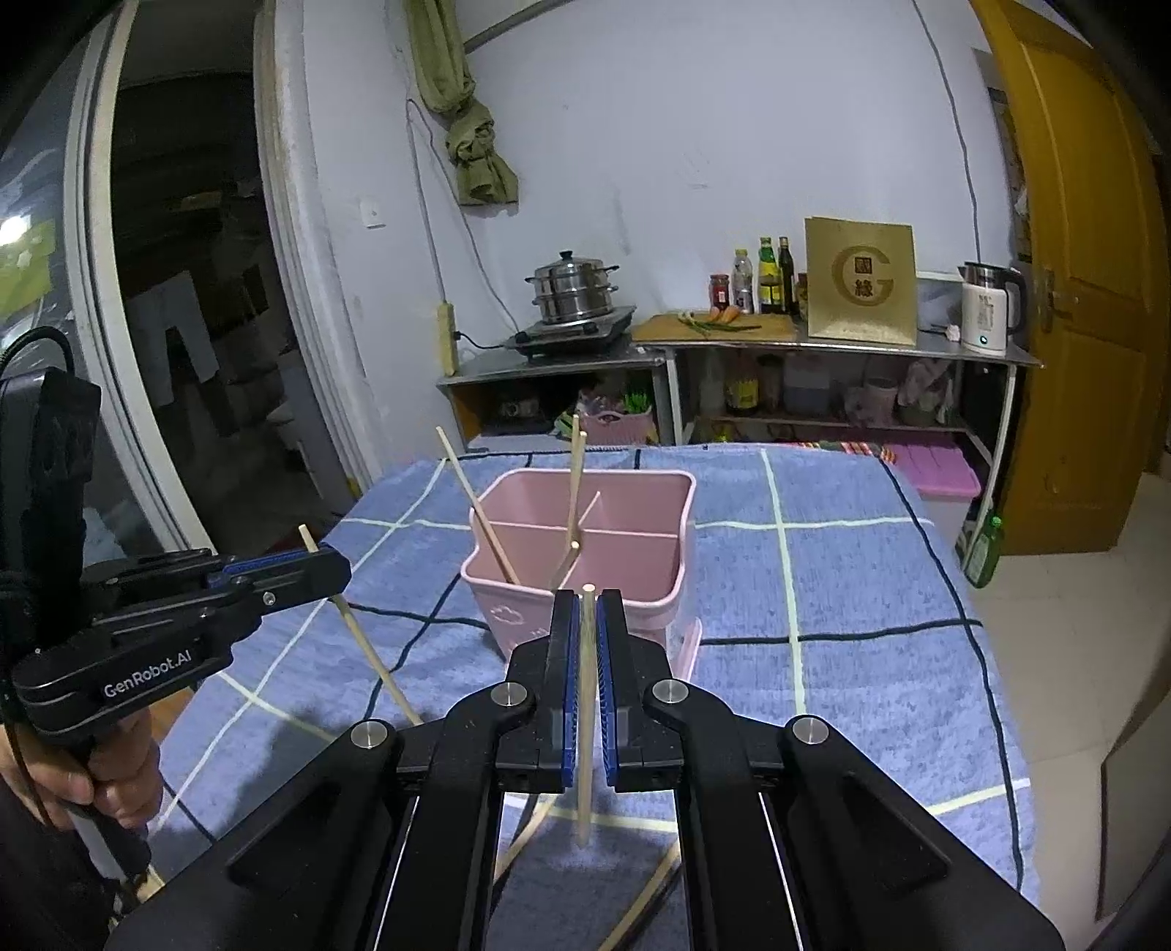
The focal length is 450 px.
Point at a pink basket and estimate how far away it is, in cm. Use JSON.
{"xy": [612, 427], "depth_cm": 131.1}
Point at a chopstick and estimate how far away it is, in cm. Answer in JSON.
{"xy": [489, 532], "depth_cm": 31.8}
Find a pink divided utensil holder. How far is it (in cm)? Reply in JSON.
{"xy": [526, 510], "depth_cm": 35.7}
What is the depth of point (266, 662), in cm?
38.1
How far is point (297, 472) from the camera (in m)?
2.831
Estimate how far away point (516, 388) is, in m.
1.502
